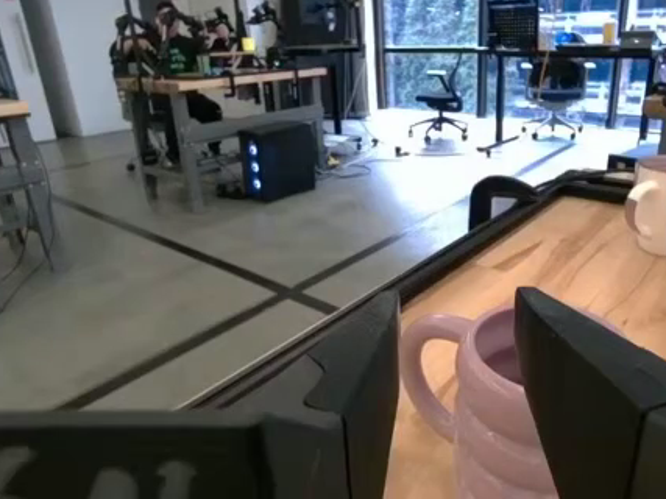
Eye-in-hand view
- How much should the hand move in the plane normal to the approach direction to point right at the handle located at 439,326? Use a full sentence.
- To center the handle located at 439,326 on the tool axis, the gripper moves 0.7 centimetres right and 9.4 centimetres down.
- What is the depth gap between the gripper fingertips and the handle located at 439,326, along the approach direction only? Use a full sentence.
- The axial distance from the jaws to the handle located at 439,326 is 14.8 centimetres.
